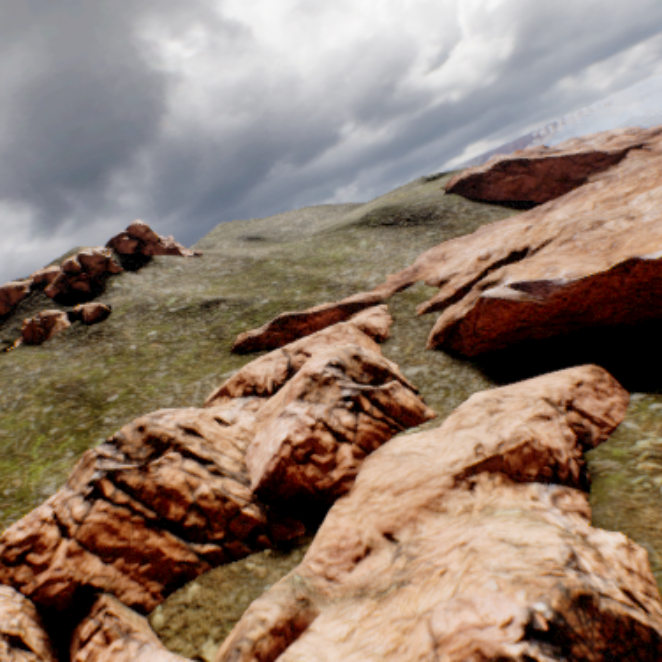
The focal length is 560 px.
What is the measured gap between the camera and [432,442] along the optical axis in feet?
124

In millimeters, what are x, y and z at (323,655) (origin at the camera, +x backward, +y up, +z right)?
(-25811, -14536, -460)

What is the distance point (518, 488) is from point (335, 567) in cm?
1109

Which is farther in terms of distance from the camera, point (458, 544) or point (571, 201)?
point (571, 201)

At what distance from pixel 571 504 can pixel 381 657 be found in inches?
571

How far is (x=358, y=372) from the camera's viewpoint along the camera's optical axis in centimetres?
4431

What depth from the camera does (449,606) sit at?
22.6m

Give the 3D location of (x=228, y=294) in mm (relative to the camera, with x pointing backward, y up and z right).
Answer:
(-76224, 4906, -14333)

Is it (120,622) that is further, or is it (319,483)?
(319,483)

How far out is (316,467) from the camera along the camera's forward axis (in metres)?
37.5

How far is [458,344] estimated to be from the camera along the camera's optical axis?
170ft

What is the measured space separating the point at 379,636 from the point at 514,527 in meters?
7.71

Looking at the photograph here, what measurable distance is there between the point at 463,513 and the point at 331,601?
8.49 m

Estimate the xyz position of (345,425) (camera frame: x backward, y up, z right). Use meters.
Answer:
(-39.44, -6.52, 0.89)

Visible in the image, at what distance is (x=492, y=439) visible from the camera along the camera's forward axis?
3485 cm

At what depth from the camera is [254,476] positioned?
38.8 meters

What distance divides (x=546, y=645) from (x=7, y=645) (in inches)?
999

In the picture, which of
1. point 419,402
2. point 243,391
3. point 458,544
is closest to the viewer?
point 458,544

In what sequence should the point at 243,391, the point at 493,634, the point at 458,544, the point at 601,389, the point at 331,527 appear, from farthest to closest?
the point at 243,391 → the point at 601,389 → the point at 331,527 → the point at 458,544 → the point at 493,634

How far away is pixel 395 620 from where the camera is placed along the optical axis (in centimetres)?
2536

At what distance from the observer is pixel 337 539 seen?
32.9 meters

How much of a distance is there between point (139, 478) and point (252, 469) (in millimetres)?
8081

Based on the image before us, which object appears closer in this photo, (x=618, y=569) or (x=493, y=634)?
(x=493, y=634)
